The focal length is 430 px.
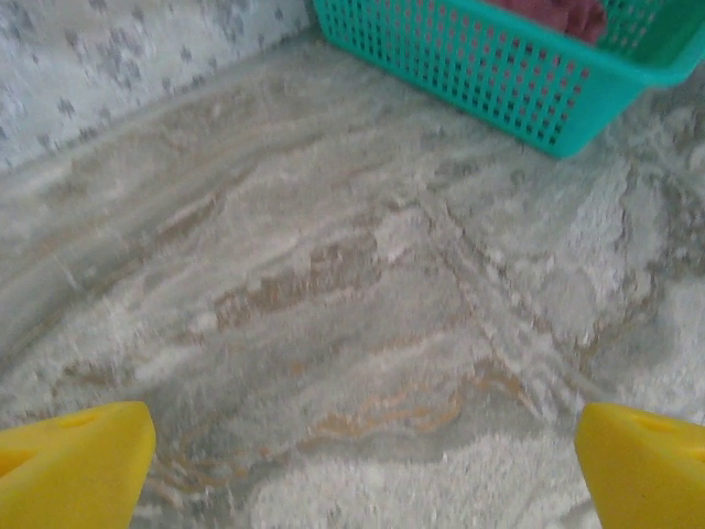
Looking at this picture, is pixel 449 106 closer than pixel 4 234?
No

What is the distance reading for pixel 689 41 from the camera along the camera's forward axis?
11.04 inches

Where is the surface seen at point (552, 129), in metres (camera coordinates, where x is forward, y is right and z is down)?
(0.340, 0.154, -0.107)

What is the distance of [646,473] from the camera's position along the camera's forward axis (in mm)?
72

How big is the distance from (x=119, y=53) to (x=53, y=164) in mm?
108

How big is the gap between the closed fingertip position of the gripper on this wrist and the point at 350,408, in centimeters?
15.6

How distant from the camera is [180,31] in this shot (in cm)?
38.3

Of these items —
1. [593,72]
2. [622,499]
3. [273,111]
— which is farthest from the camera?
[273,111]

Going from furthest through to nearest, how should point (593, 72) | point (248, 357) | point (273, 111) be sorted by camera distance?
point (273, 111) > point (593, 72) > point (248, 357)

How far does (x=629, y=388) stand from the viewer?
257mm

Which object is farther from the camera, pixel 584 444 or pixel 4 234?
pixel 4 234

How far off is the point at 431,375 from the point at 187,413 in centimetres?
13.9

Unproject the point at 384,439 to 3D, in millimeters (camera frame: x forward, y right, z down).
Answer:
(234, 15, 94)

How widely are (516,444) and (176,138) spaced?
33.7cm

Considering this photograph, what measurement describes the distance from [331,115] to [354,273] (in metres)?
0.170

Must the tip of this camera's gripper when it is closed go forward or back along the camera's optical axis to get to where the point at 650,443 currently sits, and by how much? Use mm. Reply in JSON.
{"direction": "back", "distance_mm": 22}

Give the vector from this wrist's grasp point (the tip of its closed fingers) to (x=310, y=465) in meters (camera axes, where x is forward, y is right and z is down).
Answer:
(0.132, -0.026, 0.069)

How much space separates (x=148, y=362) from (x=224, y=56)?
0.322 metres

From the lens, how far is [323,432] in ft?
0.768

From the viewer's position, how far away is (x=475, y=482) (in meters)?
0.224

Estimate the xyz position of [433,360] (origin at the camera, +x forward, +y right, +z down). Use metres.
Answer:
(0.261, 0.046, 0.058)

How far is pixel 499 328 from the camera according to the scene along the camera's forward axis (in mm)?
275

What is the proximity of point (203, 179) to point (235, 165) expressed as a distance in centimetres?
2.7

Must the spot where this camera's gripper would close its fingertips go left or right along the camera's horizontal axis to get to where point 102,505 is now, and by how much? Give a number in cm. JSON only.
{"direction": "left", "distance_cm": 4.8}

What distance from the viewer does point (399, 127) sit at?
0.381 metres

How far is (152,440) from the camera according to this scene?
0.316 ft
